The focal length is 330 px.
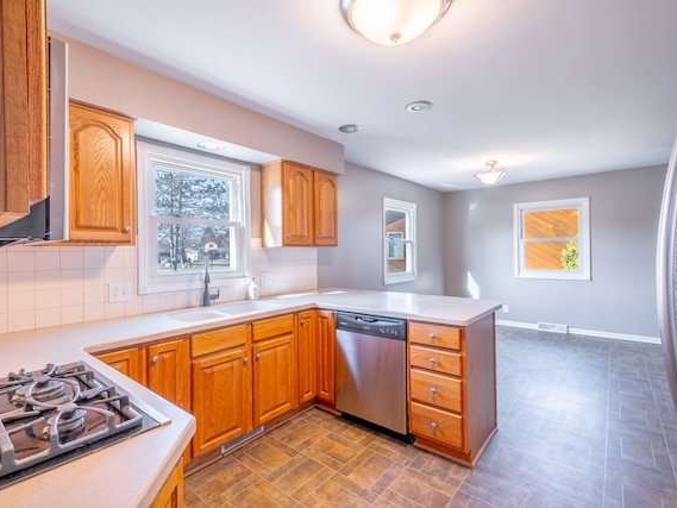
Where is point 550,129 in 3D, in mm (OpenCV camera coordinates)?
(1918, -1131, 3019)

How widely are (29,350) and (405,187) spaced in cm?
464

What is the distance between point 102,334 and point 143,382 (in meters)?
0.32

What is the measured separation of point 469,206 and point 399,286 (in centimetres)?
219

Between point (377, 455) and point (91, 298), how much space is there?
2037 mm

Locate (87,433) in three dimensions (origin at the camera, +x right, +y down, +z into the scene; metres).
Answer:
(-0.58, 0.41, 0.76)

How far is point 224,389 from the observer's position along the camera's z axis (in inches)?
80.5

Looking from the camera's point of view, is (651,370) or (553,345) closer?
(651,370)

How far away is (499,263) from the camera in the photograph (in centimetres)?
564

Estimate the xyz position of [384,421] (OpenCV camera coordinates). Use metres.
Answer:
(0.32, 1.17, 2.33)

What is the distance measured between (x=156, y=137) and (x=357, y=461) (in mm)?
2515

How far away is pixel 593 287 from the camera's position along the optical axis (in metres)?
4.83

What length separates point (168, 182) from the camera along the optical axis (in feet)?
8.23

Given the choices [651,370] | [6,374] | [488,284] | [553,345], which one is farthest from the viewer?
[488,284]

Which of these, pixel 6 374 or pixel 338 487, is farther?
pixel 338 487

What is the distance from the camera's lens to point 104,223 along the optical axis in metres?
1.82

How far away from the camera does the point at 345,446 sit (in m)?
2.23

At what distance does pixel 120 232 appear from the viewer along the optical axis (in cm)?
188

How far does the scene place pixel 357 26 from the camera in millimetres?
1510

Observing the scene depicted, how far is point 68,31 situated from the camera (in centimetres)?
164

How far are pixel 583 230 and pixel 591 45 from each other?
3869 millimetres

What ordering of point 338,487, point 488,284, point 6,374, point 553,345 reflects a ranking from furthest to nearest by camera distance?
point 488,284, point 553,345, point 338,487, point 6,374

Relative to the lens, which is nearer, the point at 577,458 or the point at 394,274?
the point at 577,458
